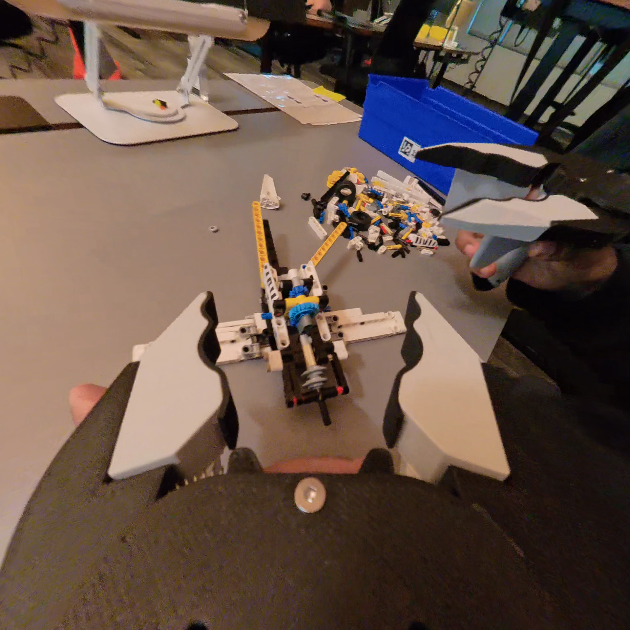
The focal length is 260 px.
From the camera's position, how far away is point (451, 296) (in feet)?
1.056

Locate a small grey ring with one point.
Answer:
(213, 228)

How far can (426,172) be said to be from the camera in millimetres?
503

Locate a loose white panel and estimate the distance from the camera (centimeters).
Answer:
(269, 192), 36.3 centimeters

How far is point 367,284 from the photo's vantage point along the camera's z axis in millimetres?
301

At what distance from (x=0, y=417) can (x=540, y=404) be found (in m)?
0.402

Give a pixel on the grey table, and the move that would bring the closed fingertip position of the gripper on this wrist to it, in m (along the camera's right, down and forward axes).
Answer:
(119, 238), offset (-0.194, -0.061, 0.109)

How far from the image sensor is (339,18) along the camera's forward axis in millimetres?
1964

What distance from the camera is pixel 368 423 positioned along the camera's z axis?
20.6 cm

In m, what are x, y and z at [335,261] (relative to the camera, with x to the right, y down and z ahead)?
(0.025, -0.064, 0.314)

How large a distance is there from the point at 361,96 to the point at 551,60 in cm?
132.1

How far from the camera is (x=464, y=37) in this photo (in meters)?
4.797

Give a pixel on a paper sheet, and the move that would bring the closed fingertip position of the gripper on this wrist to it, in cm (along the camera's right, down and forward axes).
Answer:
[296,95], offset (-4.5, -53.2, 50.6)

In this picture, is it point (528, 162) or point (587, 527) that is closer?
point (587, 527)

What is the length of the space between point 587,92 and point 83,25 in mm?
2334

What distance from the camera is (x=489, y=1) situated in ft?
14.556

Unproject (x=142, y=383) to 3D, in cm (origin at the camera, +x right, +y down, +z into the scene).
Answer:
(-5.1, 2.0, 7.8)

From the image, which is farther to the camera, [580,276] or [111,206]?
[111,206]

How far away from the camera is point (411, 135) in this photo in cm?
49.3

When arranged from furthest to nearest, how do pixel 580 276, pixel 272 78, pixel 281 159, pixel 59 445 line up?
pixel 272 78
pixel 281 159
pixel 580 276
pixel 59 445

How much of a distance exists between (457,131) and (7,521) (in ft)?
2.086

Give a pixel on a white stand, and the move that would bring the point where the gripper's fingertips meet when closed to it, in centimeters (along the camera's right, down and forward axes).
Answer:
(146, 115), offset (-26.0, -29.3, 25.6)

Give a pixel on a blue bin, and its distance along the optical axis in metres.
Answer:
(426, 115), 0.457 metres
